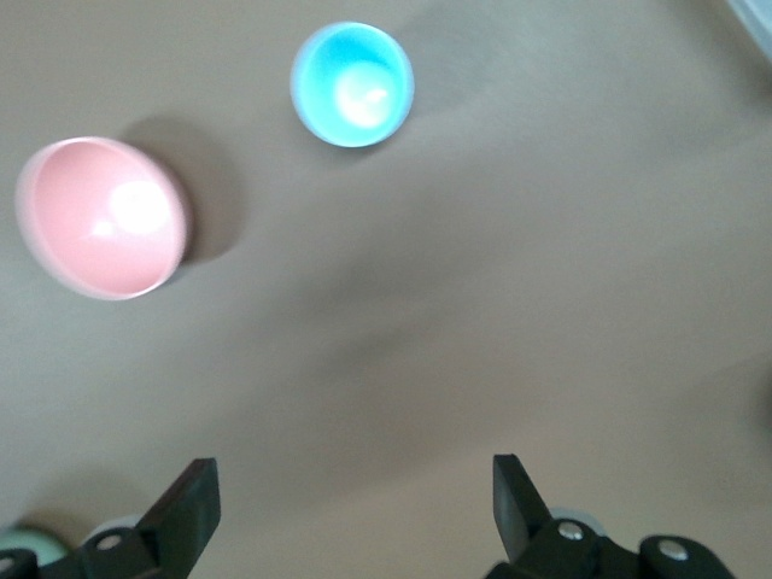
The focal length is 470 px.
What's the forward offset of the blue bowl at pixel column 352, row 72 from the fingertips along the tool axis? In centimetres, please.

Something like 24.0 cm.

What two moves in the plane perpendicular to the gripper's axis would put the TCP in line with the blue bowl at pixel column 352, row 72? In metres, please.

The gripper should go 0.016 m to the left and 0.211 m up.

